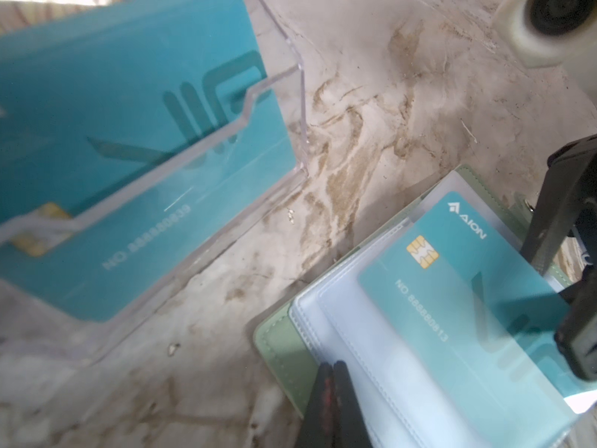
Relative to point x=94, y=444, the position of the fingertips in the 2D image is higher.
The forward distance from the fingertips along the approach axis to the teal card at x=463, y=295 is 1.4 centimetres.
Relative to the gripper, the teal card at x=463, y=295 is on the right.
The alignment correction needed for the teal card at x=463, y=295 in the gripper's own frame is 5.1 centimetres to the right and 2.6 centimetres up.
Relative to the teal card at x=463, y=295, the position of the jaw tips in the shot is lower.
